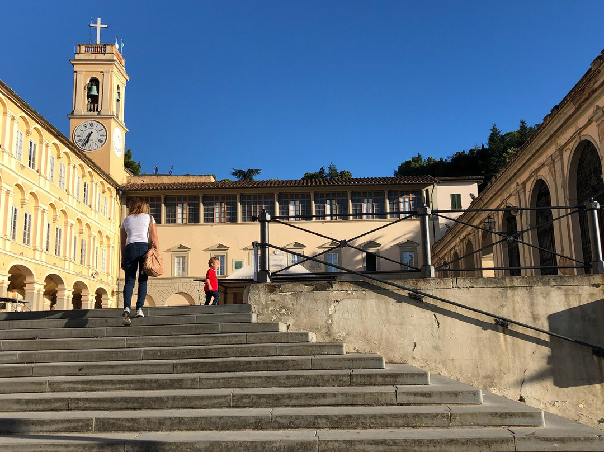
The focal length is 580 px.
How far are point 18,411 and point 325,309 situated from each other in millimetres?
3643

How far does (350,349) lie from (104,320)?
340 centimetres

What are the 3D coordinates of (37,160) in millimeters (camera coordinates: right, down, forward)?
(-14495, -3566, 31594)

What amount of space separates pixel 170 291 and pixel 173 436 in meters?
38.1

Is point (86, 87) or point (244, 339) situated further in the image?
point (86, 87)

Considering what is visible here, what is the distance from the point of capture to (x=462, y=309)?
7.27 m

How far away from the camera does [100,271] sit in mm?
39625

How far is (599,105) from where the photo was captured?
13945 millimetres

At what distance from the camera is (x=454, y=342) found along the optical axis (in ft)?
23.7

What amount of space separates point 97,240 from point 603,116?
1311 inches

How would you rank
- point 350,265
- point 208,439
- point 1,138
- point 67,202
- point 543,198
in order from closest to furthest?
point 208,439, point 543,198, point 1,138, point 67,202, point 350,265

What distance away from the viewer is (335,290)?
24.5ft

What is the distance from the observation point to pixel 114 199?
4347 cm

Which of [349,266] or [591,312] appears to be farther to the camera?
[349,266]

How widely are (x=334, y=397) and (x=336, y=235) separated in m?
36.5

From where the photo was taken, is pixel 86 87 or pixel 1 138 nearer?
pixel 1 138

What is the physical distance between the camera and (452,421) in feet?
16.9

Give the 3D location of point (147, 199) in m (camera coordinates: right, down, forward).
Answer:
(-11.60, -1.96, 43.47)

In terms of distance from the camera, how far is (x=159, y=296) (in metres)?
41.7

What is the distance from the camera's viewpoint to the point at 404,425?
512cm

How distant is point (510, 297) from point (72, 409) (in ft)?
17.1

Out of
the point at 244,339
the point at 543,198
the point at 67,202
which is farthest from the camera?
the point at 67,202

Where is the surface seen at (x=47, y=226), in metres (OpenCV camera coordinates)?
(-14.16, 0.05, 32.16)
